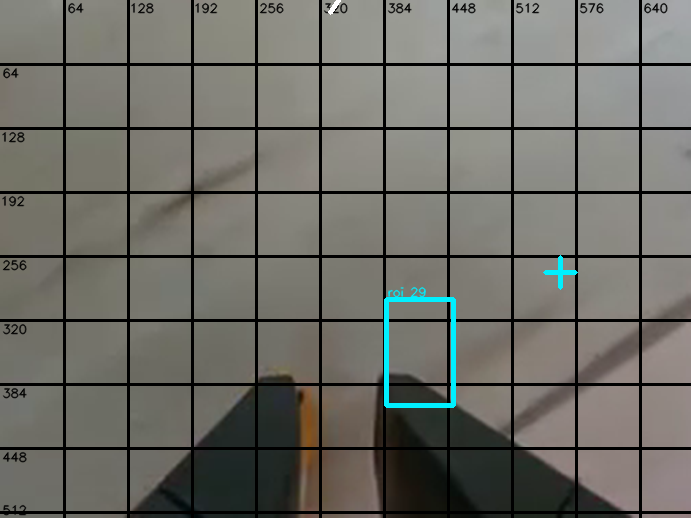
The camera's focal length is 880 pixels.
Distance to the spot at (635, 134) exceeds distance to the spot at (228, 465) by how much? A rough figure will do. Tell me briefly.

My estimate is 4 cm.

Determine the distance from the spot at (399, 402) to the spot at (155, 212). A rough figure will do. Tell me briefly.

4 cm

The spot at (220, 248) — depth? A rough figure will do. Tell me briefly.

Somewhere near 11 cm.

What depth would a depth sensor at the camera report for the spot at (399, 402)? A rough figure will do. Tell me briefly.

Maybe 10 cm.

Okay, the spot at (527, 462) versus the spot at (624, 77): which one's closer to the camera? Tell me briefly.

It looks like the spot at (527, 462) is nearer.

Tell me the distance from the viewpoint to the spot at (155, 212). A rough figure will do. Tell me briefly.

That's 10 cm.

